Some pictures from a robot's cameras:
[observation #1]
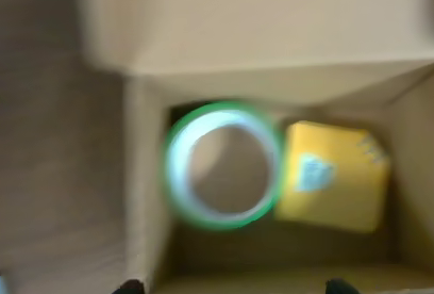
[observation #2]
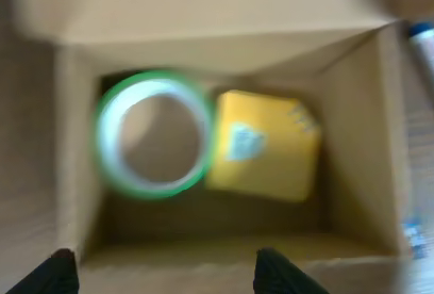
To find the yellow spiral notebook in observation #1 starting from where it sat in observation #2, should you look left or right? right
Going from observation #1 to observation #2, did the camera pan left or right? right
